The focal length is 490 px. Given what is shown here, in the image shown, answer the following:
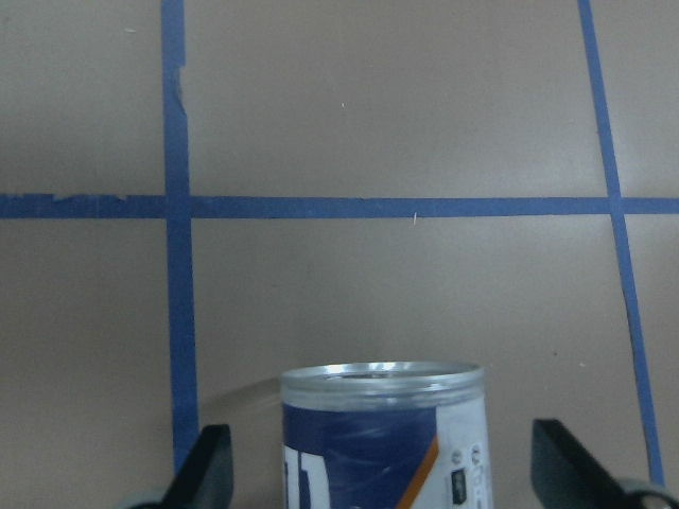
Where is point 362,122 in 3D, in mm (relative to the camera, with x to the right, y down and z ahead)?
(11, -66, 243)

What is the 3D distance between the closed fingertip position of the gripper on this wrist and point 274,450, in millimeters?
66

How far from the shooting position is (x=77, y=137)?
0.658 feet

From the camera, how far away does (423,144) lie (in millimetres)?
252

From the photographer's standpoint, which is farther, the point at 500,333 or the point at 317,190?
the point at 500,333

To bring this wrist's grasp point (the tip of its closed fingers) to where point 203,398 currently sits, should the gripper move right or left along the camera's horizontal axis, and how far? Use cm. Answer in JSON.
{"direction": "left", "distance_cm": 6.8}

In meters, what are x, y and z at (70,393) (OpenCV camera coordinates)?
(-0.102, 0.052, 0.186)

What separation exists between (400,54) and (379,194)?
7.7 cm

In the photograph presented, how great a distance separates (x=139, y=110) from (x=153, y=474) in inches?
5.86

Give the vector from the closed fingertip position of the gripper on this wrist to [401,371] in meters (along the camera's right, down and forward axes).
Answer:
(0.016, -0.004, 0.067)

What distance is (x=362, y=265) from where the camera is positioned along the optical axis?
9.11 inches

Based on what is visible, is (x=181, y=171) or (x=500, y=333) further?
(x=500, y=333)

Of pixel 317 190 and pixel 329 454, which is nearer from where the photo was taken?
pixel 329 454

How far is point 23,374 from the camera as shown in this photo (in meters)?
0.18

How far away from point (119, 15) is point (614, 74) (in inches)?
11.12

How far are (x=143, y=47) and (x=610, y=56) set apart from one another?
10.74 inches

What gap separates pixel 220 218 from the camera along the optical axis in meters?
0.21

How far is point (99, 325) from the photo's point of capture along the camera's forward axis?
7.59 inches

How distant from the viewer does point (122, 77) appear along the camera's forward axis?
0.21 m

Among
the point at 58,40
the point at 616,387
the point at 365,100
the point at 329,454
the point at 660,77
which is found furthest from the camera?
the point at 660,77

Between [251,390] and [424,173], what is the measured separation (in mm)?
134

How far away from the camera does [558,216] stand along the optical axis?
27.4 centimetres

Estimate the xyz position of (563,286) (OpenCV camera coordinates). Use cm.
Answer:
(12.1, 1.7, 26.7)

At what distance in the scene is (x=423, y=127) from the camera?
25.3 cm

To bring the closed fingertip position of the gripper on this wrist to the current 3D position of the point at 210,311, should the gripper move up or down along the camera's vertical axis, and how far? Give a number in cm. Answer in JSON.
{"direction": "up", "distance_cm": 3.5}

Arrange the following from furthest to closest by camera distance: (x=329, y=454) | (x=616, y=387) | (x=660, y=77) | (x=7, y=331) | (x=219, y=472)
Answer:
(x=660, y=77), (x=616, y=387), (x=7, y=331), (x=329, y=454), (x=219, y=472)

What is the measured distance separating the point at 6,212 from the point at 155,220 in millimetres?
54
